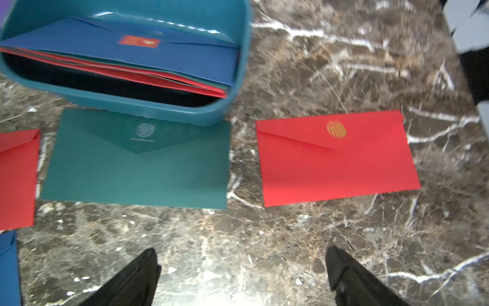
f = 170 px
### If a detector's box for the green envelope at (137,172) landed squarely on the red envelope at (336,158), is the box displaced to the left or right of where it belongs?
1: left 2: right
2: right

### To make the green envelope at (137,172) bump the red envelope at (336,158) by a sideways shove, should the shove go rightward or leftward, as the camera sees it?
1: rightward 2: leftward
1: rightward

